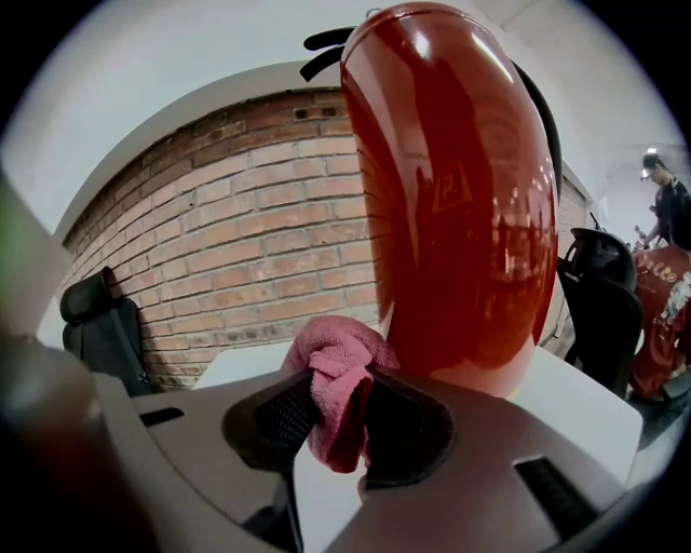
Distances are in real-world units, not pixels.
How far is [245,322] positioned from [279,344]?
0.382 ft

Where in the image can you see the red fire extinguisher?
(455, 215)

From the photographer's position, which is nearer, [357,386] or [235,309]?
[357,386]

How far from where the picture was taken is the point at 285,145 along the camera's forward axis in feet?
1.11

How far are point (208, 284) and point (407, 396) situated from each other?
52.4cm

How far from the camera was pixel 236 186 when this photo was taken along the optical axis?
13.57 inches

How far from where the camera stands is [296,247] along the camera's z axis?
402mm

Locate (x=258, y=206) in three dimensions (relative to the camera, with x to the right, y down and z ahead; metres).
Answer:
(-0.214, -0.194, 0.367)

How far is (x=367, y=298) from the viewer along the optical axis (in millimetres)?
463

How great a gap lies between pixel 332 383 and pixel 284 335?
0.42 m

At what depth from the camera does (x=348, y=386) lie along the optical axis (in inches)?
3.11

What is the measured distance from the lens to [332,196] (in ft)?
1.27

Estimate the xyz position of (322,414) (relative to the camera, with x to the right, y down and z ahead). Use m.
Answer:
(-0.012, 0.075, 0.080)

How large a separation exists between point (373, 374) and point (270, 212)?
0.42 meters

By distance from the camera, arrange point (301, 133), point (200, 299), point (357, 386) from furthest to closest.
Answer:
1. point (200, 299)
2. point (301, 133)
3. point (357, 386)

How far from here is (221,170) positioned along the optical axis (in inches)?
12.81

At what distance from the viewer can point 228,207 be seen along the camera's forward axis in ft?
1.16

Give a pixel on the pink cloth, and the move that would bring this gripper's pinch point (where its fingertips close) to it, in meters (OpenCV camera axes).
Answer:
(329, 378), offset (0.000, 0.001, -0.021)

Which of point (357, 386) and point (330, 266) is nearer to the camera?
point (357, 386)
